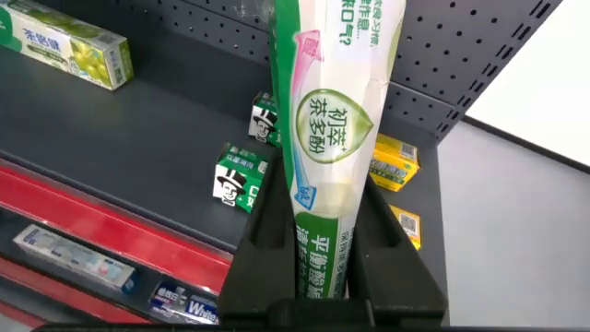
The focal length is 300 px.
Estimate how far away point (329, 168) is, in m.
0.063
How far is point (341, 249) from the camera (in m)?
0.076
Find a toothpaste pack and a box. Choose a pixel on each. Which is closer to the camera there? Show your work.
Toothpaste pack: at (58, 250), depth ~ 57.8 cm
Box: at (60, 41), depth ~ 33.1 cm
Depths: 33.1 < 57.8
Closer: box
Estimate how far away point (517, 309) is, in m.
1.383
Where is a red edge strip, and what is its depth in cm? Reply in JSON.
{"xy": [87, 219], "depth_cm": 26.7}
